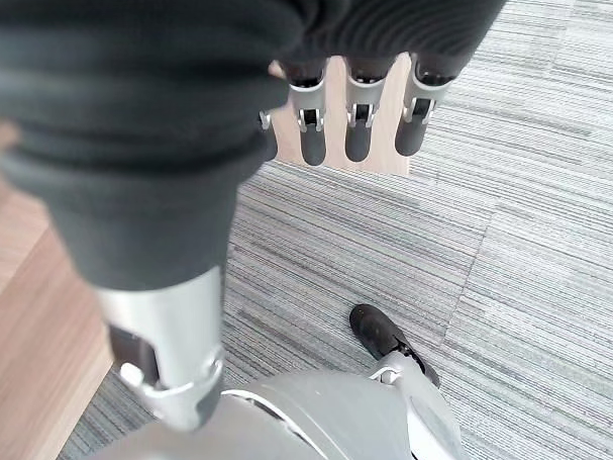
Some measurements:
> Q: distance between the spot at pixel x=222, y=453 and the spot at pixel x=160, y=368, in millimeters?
It comes to 55 mm.
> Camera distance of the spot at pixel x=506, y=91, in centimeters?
The spot at pixel x=506, y=91 sits about 70.2 cm away.
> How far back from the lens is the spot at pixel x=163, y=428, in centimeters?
The camera is 10.3 cm from the spot at pixel x=163, y=428.
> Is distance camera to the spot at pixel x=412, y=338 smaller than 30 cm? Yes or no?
no
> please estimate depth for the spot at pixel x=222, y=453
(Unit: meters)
It's roughly 0.102 m from the lens.
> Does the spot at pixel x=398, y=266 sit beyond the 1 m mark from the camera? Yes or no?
no
